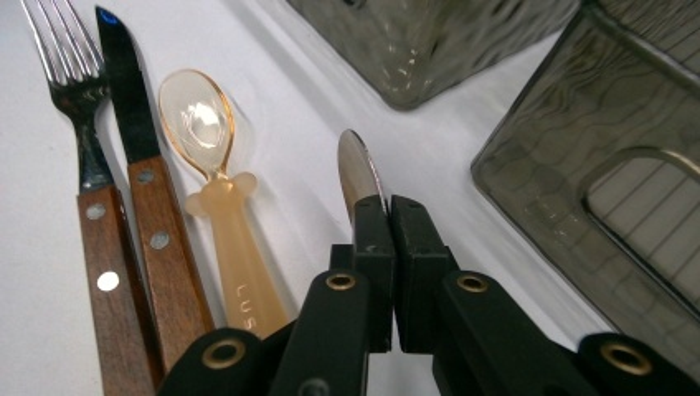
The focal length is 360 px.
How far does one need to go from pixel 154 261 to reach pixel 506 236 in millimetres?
126

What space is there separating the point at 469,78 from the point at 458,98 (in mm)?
16

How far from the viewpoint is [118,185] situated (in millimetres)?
135

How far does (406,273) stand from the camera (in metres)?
0.074

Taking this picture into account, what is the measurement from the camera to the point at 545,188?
0.118 meters

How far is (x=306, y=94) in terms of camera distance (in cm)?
16.6

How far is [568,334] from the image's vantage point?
0.124 meters

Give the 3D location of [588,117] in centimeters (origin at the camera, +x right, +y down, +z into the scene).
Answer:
(6.4, -2.1, 9.6)

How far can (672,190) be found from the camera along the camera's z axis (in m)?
0.086

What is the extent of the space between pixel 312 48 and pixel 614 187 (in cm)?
14.3

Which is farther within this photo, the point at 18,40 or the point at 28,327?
the point at 18,40

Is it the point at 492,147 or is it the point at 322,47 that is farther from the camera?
the point at 322,47

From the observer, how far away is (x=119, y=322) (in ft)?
0.345

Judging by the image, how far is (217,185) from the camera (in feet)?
0.423

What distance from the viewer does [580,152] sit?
4.03 inches

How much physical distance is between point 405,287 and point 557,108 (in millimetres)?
70

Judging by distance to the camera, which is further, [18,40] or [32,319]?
[18,40]

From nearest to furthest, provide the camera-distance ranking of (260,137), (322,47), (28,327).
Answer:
(28,327)
(260,137)
(322,47)

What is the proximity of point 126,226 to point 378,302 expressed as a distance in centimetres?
9.7

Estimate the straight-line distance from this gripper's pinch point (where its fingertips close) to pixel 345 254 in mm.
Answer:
30

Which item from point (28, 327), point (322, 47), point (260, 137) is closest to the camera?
point (28, 327)

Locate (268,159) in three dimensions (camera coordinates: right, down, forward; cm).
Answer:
(-3.3, -1.6, 14.8)

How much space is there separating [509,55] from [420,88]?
0.216 feet

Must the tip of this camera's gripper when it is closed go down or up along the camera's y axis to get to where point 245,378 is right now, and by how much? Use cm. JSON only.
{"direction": "down", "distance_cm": 1.8}

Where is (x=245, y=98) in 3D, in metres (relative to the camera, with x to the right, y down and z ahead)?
(-0.047, -0.045, 0.162)

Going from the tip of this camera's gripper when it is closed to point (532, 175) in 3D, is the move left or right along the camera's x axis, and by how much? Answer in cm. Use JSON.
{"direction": "right", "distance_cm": 5.3}

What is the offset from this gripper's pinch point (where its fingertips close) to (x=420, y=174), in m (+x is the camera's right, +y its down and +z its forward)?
(0.021, -0.017, 0.038)
